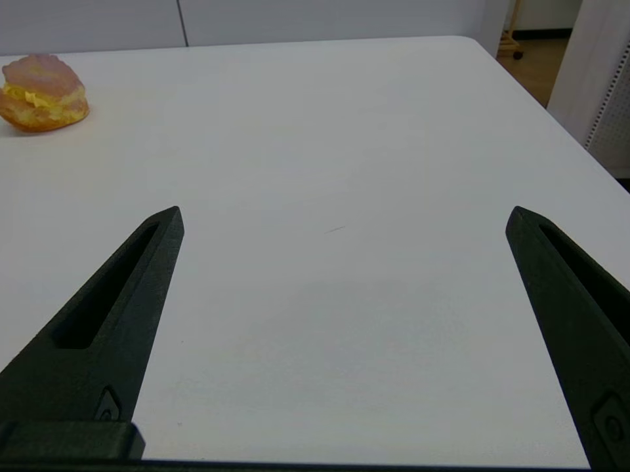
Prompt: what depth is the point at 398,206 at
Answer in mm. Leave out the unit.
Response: 340

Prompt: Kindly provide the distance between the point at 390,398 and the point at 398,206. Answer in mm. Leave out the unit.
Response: 159

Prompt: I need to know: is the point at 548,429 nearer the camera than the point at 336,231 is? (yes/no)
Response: yes

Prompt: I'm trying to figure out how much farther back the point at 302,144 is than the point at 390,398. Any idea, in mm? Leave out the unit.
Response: 177

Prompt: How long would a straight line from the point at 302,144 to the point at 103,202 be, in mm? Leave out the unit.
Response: 184

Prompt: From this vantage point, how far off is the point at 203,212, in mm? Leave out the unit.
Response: 337

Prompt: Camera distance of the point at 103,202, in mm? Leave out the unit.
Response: 346

